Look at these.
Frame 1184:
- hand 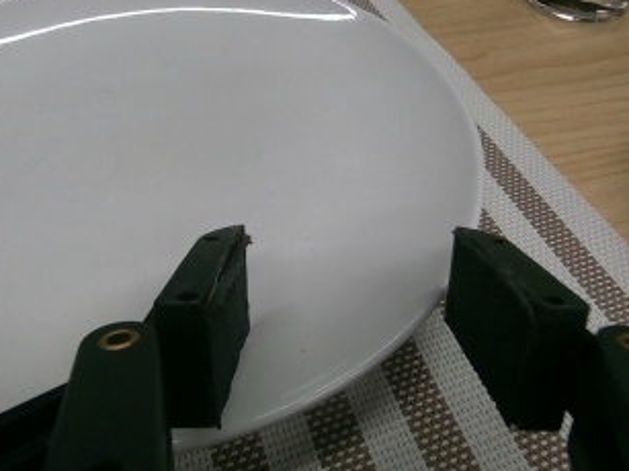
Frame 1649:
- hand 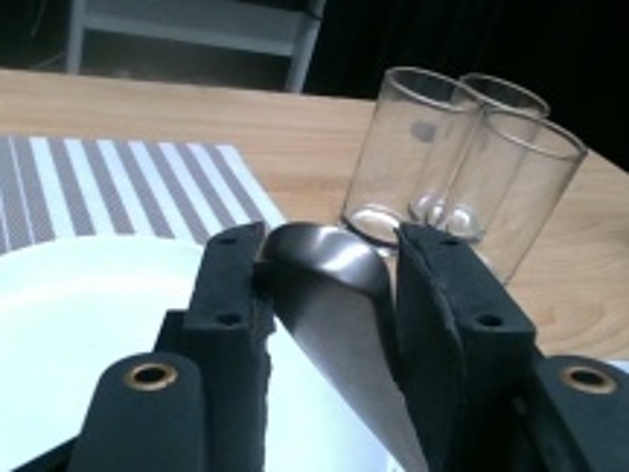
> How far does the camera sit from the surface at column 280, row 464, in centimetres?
About 25.4 cm.
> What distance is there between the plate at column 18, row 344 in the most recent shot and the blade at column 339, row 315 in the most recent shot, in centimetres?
Looks like 21.2 cm.
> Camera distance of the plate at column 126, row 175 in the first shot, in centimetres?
Maybe 14.1 cm.
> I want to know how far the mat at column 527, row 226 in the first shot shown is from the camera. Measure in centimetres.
Its depth is about 14.6 cm.
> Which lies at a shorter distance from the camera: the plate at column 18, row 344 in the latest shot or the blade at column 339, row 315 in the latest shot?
The blade is closer to the camera.
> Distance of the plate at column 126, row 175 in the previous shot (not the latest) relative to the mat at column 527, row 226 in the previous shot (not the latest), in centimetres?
About 13.1 cm apart.
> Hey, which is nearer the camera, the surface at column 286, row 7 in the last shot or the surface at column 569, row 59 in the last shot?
The surface at column 569, row 59 in the last shot is the nearer one.
